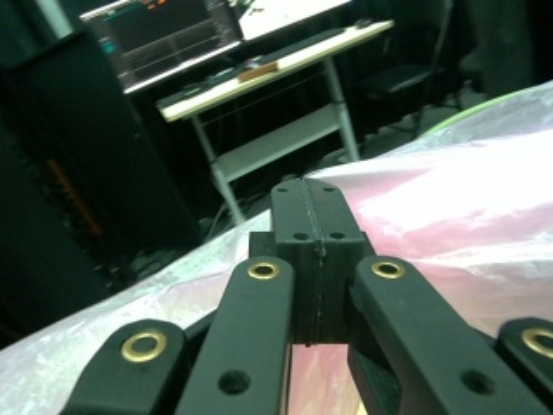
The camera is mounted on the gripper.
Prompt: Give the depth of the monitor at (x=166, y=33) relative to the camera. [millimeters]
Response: approx. 1669 millimeters

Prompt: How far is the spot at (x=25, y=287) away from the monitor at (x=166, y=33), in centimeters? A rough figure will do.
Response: approx. 119 centimeters

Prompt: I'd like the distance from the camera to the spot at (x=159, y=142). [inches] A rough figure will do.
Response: approx. 71 inches

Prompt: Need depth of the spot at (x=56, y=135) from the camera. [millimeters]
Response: approx. 1646 millimeters

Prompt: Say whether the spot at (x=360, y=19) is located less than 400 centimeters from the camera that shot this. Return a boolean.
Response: true

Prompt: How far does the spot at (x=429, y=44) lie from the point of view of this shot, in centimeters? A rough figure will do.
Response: approx. 187 centimeters

